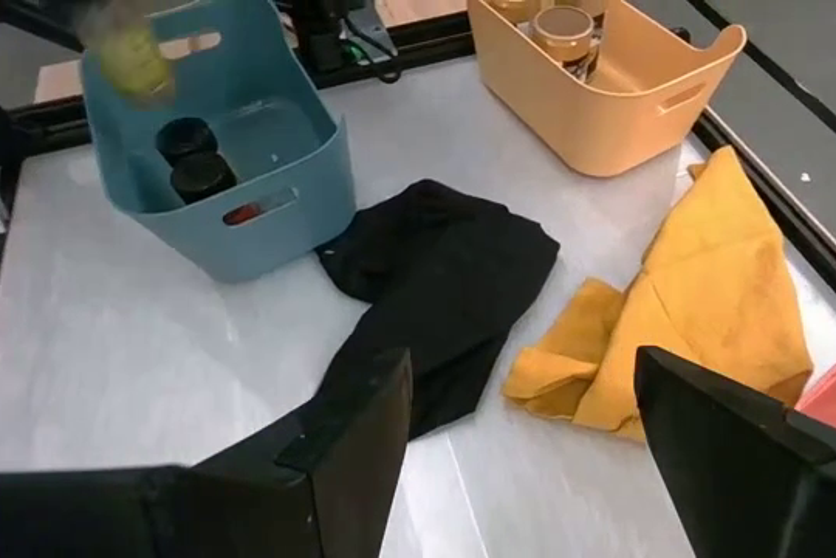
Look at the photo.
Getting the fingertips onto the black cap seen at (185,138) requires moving 256 millimeters to the left, 20 millimeters up and 328 millimeters forward.
